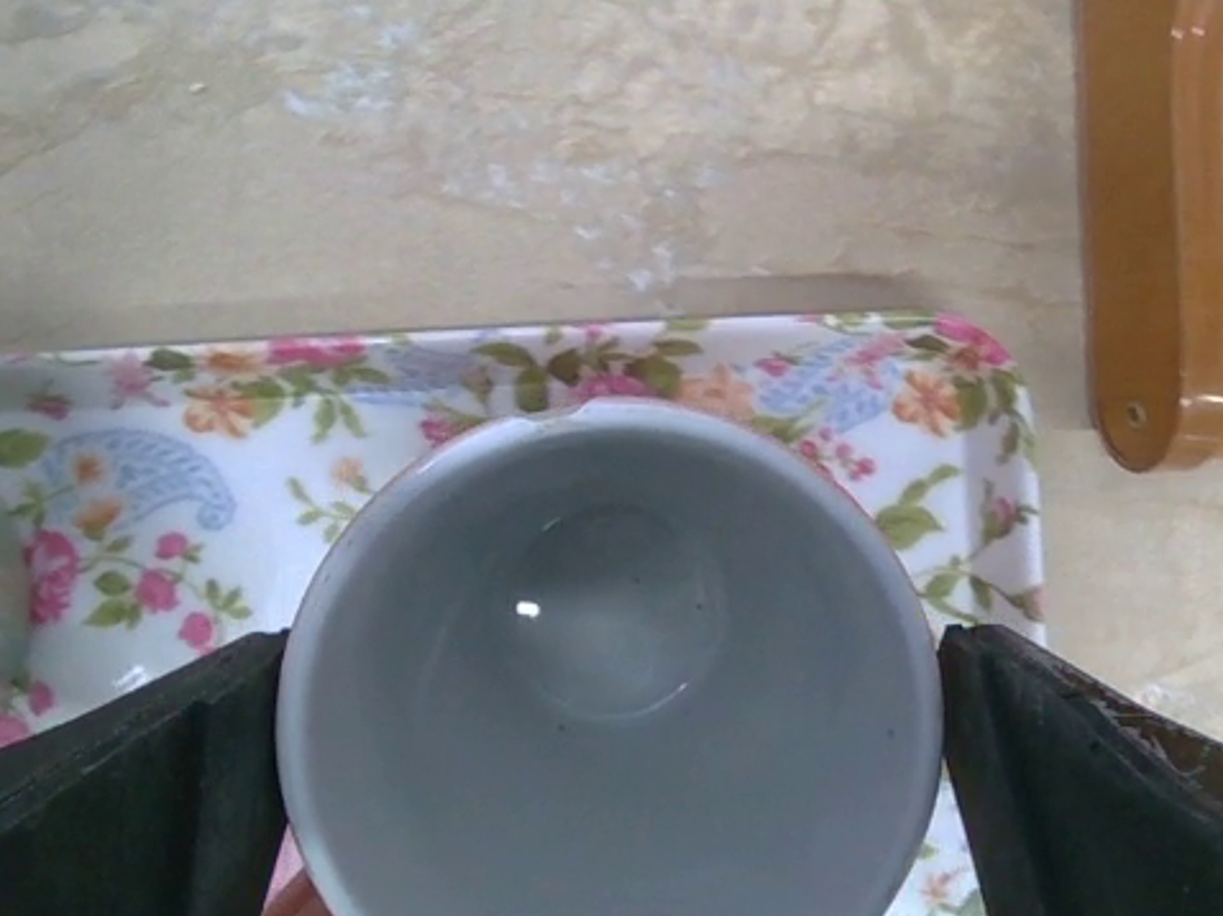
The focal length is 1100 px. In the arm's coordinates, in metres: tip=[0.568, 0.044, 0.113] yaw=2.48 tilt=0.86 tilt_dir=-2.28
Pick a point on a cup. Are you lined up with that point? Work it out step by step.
Cup: at (612, 687)
Spot straight below the gripper: (628, 630)
Error right in the picture ≈ -0.003 m
Error up in the picture ≈ -0.009 m
Picture right, in the arm's axes = (cos(yaw), sin(yaw)) = (cos(2.48), sin(2.48)) = (-0.789, 0.614)
Picture up, in the arm's axes = (-sin(yaw), cos(yaw)) = (-0.614, -0.789)
Move = error right * picture right + error up * picture up = -0.003 * (-0.789, 0.614) + (-0.009) * (-0.614, -0.789) = (0.008, 0.005) m
Target = tip + move = (0.568, 0.044) + (0.008, 0.005) = (0.576, 0.049) m
Length of the move = sqrt(0.008^2 + 0.005^2) = 0.009 m
Lined up (within 0.02 m)? 0.009 < 0.02, so yes
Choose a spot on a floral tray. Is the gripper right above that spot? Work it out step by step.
Floral tray: at (185, 461)
Spot straight below the gripper: (628, 630)
Error right in the picture ≈ -0.093 m
Error up in the picture ≈ 0.028 m
Picture right, in the arm's axes = (cos(yaw), sin(yaw)) = (cos(2.48), sin(2.48)) = (-0.789, 0.614)
Picture up, in the arm's axes = (-sin(yaw), cos(yaw)) = (-0.614, -0.789)
Move = error right * picture right + error up * picture up = -0.093 * (-0.789, 0.614) + 0.028 * (-0.614, -0.789) = (0.056, -0.079) m
Target = tip + move = (0.568, 0.044) + (0.056, -0.079) = (0.624, -0.035) m
Length of the move = sqrt(0.056^2 + (-0.079)^2) = 0.097 m
Lined up (within 0.02 m)? 0.097 >= 0.02, so no
